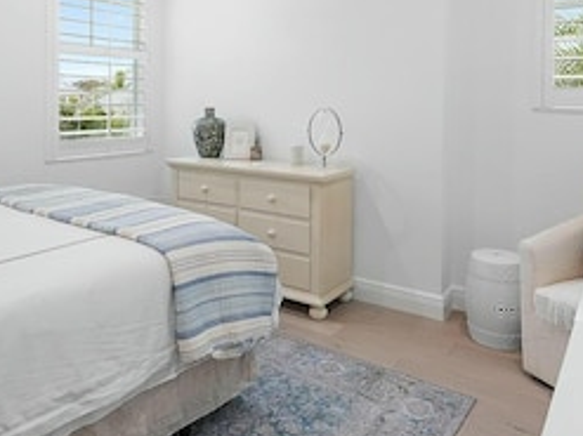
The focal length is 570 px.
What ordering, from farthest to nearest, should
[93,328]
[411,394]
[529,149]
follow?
[529,149] > [411,394] > [93,328]

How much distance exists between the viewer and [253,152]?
3.78 metres

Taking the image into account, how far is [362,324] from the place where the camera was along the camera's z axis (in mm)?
3231

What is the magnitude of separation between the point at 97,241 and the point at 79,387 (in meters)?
0.46

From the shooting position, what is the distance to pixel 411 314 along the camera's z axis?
11.1 feet

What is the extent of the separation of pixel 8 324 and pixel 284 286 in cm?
203

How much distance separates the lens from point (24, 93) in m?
3.32

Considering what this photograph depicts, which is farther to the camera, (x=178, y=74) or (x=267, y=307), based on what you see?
(x=178, y=74)

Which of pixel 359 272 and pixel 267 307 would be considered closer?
pixel 267 307

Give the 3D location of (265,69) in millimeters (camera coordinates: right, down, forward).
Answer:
(-183, -1029, 3729)

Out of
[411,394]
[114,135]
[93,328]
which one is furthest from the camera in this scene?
[114,135]

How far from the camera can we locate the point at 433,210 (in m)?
3.22

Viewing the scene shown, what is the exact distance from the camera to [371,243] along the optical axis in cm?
349

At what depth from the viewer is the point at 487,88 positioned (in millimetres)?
3117

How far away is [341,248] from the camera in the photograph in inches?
134

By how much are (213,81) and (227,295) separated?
243cm

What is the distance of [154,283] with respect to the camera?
5.77 feet

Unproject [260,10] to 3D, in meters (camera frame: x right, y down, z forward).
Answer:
(-0.21, -1.43, 3.66)

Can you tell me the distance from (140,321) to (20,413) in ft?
1.23

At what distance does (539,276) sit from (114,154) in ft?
9.22

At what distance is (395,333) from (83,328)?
1.90 metres

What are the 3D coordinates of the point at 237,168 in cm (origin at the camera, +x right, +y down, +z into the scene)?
(-33, -32, 340)

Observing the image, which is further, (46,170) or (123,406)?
(46,170)
